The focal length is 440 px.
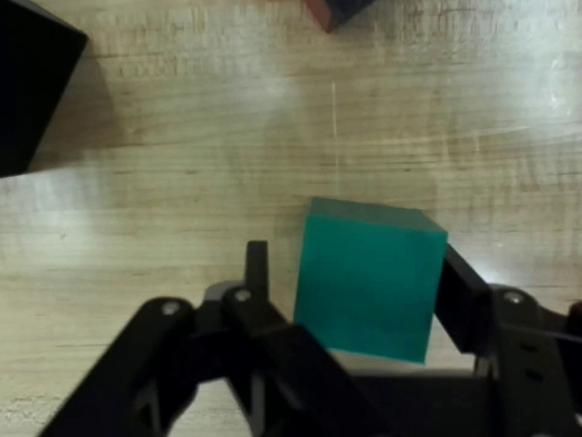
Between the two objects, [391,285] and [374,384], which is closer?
[374,384]

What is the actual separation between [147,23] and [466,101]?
0.433 ft

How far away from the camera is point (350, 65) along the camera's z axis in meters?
0.18

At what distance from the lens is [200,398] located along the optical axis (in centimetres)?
20.7

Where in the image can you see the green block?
(371, 286)

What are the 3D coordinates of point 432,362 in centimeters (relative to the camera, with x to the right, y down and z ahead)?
(6.3, 6.4, 20.2)

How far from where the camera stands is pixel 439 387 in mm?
92

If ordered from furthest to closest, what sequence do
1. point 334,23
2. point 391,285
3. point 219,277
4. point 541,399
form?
1. point 219,277
2. point 334,23
3. point 391,285
4. point 541,399

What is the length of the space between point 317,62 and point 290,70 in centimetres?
1.1

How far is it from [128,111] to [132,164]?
2.2cm

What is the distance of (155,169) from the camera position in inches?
7.45

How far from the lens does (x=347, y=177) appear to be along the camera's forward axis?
0.19 metres

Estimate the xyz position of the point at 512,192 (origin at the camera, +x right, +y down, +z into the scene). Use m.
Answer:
(0.090, -0.011, 0.187)

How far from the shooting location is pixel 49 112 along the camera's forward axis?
0.18m

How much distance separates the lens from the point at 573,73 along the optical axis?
177 millimetres

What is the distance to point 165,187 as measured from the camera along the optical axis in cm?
19.1

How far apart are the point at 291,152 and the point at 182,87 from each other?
0.172 feet

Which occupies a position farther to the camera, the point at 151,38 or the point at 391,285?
the point at 151,38
